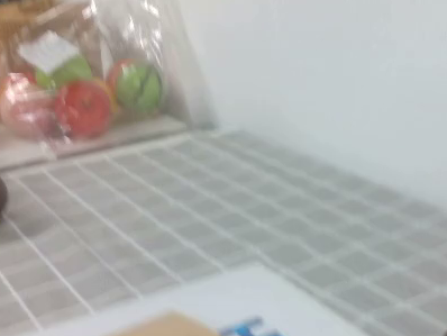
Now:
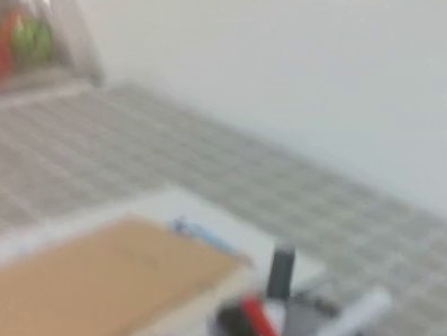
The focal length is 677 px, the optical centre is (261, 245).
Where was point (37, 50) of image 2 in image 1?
[143, 97]
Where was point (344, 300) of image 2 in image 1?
out of view
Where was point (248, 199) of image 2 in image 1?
[372, 277]
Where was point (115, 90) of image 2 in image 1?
[226, 138]
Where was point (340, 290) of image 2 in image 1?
out of view
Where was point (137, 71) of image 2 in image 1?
[254, 114]
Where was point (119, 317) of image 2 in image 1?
out of view
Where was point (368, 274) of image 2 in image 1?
out of view
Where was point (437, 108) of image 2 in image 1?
out of view
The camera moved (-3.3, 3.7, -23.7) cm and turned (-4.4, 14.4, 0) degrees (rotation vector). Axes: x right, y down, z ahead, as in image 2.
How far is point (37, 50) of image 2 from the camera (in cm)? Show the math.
In image 1: (143, 97)
Lens distortion: small
Without the rotation = (143, 97) rotated by (4.4, -14.4, 0) degrees = (-49, 27)
Parallax in x = -49 − 37 = -86 px
Pixels from centre = -49 − 261 = -310 px
Depth = (focal length × move right − pixels from centre × move ahead) ÷ parallax = (677 × (-3.3) − (-310) × (-23.7)) ÷ (-86) = (-2234.1 − 7347) ÷ (-86) = -9581.1 ÷ (-86) = 111.4 cm
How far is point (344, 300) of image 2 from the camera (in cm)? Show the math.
In image 1: out of view, so can't triangulate
Depth ≈ 61.6 cm
